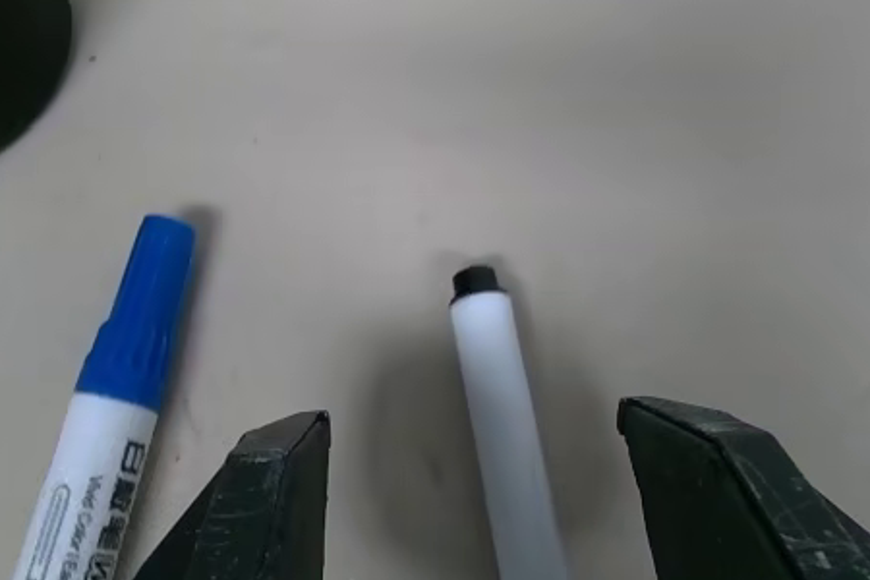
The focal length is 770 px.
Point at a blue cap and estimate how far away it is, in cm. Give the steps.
Pixel: (126, 364)
Endpoints: (117, 399), (164, 217)
Apparent size = √((164 − 117)² + (399 − 217)²) = 188 px
Actual size ≈ 3.3 cm
Depth = focal length × actual size / apparent size = 770 × 3.3 / 188 = 13.5 cm
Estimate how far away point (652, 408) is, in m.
0.097
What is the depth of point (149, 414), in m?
0.127
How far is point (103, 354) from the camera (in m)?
0.126
